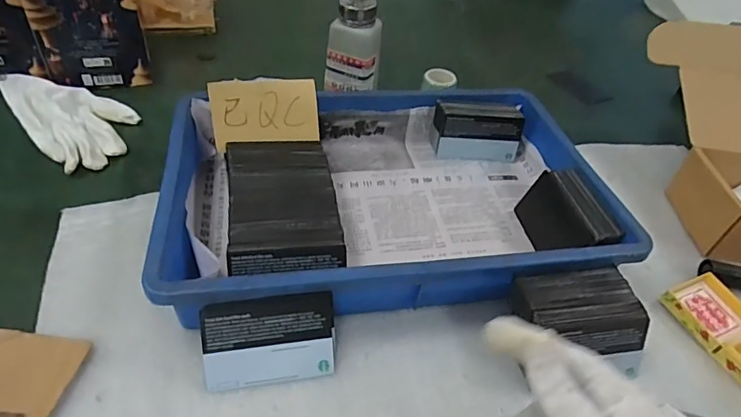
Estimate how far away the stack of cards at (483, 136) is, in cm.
52.1
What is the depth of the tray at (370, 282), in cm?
43.8
